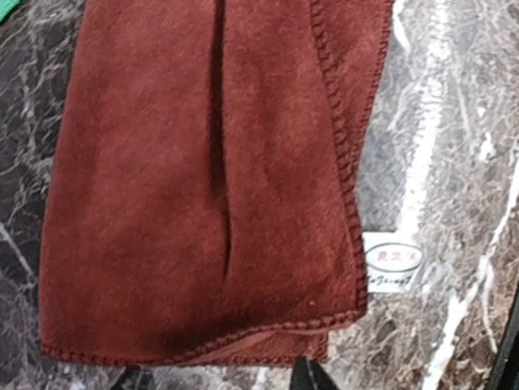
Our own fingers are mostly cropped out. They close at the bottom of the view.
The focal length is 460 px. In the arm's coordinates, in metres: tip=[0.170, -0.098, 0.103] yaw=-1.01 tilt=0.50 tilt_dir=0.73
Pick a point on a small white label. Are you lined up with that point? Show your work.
Small white label: at (394, 261)
Where the gripper would land: (241, 291)
Error right in the picture: about 0.065 m
Error up in the picture: about 0.008 m
Picture right, in the arm's axes = (cos(yaw), sin(yaw)) = (cos(-1.01), sin(-1.01)) = (0.532, -0.847)
Picture up, in the arm's axes = (-sin(yaw), cos(yaw)) = (0.847, 0.532)
Move = error right * picture right + error up * picture up = 0.065 * (0.532, -0.847) + 0.008 * (0.847, 0.532) = (0.041, -0.051) m
Goal = tip + move = (0.170, -0.098) + (0.041, -0.051) = (0.211, -0.149) m
Distance to move = sqrt(0.041^2 + (-0.051)^2) = 0.065 m
Lined up (within 0.02 m)? 0.065 >= 0.02, so no
